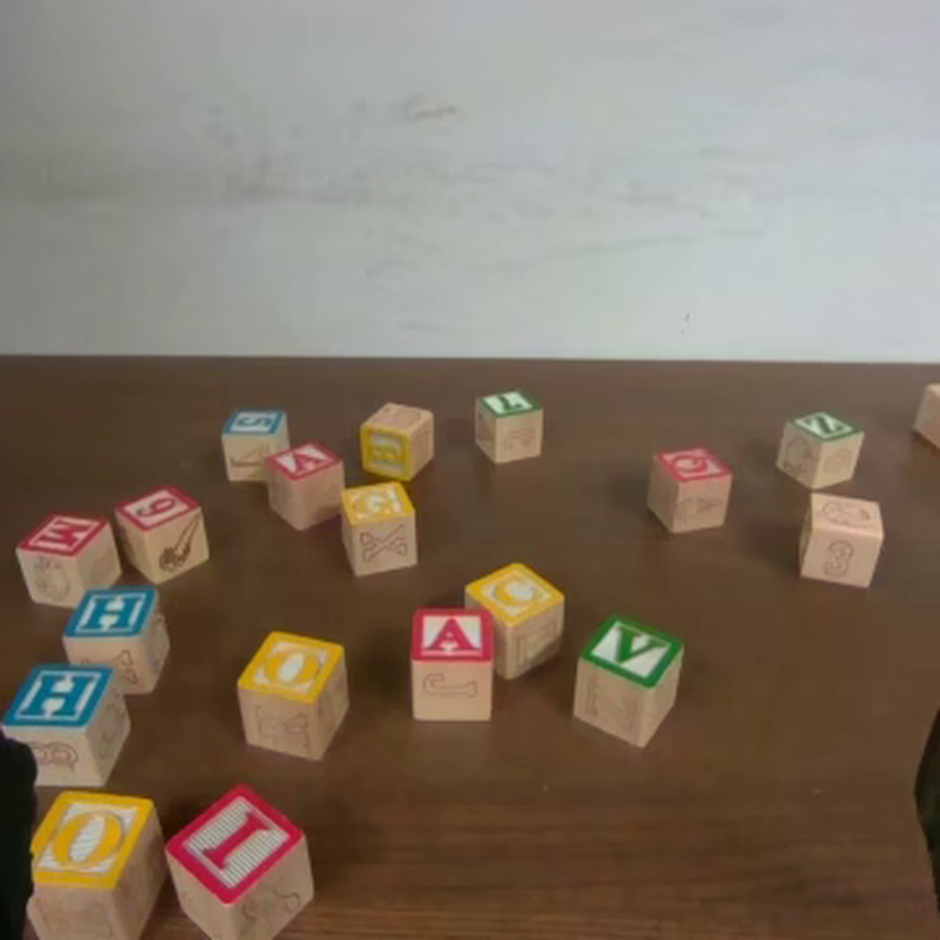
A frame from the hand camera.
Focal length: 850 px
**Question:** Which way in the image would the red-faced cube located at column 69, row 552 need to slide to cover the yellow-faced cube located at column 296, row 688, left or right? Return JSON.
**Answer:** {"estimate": "right"}

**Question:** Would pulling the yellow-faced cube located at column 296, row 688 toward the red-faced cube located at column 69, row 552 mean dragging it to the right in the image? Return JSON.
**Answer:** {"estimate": "no"}

